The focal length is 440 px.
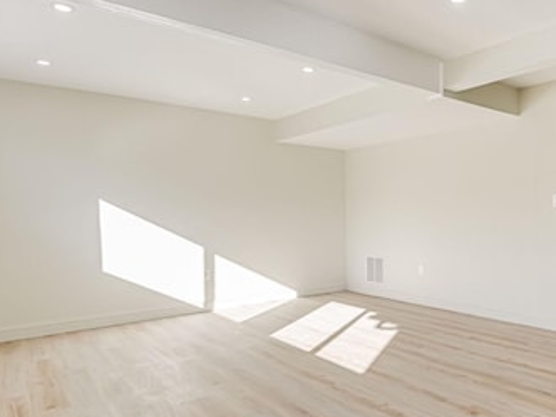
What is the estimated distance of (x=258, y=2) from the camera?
3051 millimetres

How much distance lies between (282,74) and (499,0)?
7.14 feet

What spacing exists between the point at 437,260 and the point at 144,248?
3595 millimetres

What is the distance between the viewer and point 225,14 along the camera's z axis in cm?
295

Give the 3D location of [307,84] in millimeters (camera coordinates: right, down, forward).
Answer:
(355, -1275, 4741)

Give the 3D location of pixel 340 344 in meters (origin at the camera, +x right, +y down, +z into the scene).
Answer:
(0.62, 1.29, 4.11)

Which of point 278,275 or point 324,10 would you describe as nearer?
point 324,10

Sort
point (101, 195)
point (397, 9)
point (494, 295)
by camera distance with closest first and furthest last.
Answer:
point (397, 9) < point (494, 295) < point (101, 195)

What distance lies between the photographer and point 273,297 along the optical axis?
21.5ft

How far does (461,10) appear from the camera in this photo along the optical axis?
2.96m

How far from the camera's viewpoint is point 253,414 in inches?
108

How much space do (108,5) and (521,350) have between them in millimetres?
3857

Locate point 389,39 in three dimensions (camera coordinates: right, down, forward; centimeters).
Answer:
(92, -135, 355)

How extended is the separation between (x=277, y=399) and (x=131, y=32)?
2873 millimetres

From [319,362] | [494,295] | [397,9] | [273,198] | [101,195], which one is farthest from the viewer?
[273,198]

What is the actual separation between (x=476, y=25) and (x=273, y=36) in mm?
1498

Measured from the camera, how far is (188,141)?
6.01 meters

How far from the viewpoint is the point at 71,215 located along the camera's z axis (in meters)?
5.36

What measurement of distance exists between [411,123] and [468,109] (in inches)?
31.1

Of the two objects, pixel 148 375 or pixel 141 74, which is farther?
pixel 141 74

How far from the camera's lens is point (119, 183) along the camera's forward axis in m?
5.60

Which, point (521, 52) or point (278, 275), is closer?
point (521, 52)

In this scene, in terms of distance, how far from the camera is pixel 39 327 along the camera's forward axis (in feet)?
16.9
